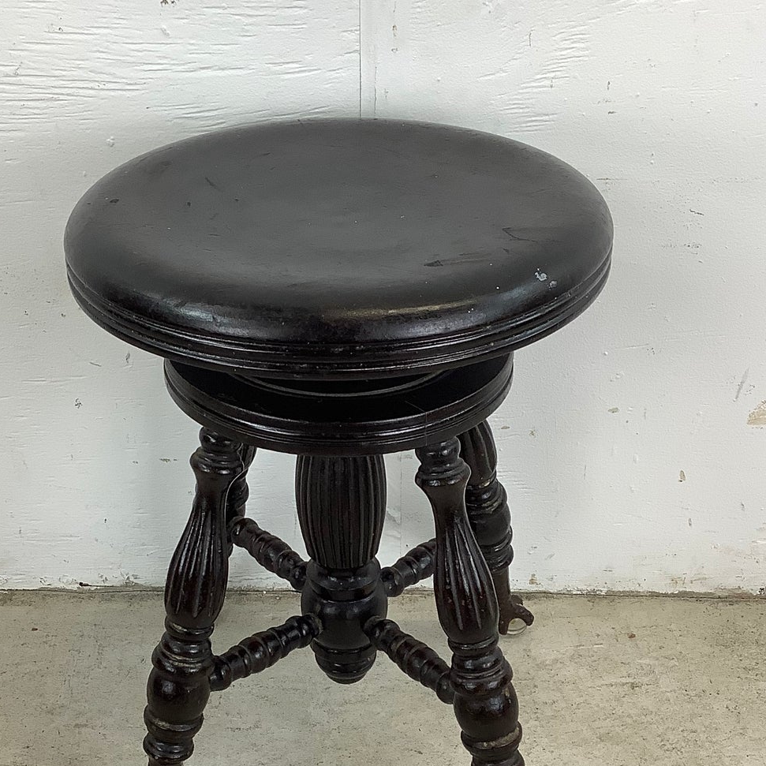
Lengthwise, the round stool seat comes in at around 0.4 m.
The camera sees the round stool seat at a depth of 1.2 m.
